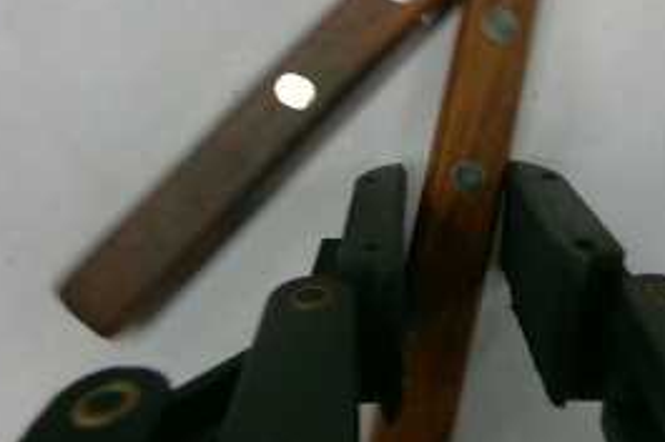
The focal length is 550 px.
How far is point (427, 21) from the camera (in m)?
0.11
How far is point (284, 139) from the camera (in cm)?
10.5
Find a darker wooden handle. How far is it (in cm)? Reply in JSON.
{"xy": [186, 214], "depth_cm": 10.7}
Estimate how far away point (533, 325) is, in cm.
8.3
